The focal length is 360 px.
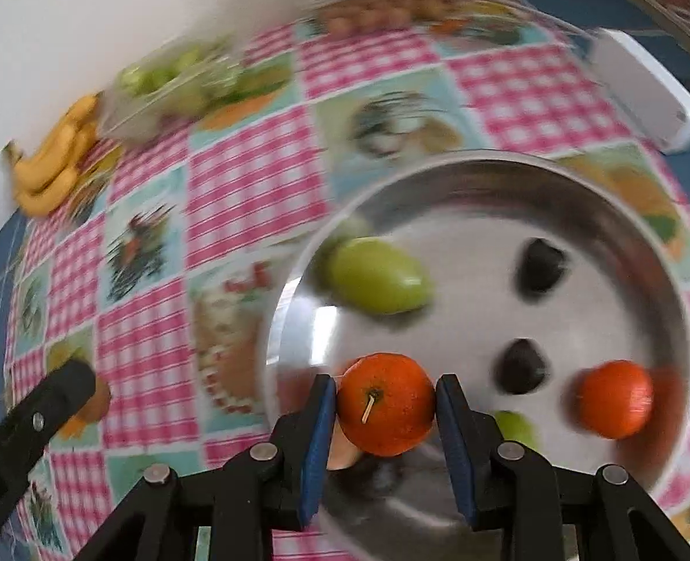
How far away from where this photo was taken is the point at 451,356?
7.41 inches

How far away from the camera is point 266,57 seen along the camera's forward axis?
35.1cm

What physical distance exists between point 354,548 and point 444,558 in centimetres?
4.7

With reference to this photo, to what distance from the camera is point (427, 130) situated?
0.245 meters

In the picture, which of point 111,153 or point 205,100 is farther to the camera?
point 111,153

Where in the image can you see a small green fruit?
[516, 426]

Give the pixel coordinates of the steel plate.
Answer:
[635, 281]

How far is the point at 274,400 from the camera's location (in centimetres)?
17.5

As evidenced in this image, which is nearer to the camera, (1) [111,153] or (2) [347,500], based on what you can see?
(2) [347,500]

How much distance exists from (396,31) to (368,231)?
0.257 m

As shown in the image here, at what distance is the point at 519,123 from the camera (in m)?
0.227

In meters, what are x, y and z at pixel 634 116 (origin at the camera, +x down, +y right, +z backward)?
(-0.142, 0.235, -0.199)

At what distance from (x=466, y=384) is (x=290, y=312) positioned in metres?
0.104

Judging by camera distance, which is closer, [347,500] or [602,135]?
[347,500]

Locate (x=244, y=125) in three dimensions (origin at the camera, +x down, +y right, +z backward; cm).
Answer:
(-14.5, -9.7, -30.4)

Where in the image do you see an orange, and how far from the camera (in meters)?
(387, 402), 0.117 meters

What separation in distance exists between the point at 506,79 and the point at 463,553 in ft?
1.107

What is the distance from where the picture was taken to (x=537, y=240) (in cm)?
17.3

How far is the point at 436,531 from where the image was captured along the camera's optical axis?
5.98 inches

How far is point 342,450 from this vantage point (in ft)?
0.547
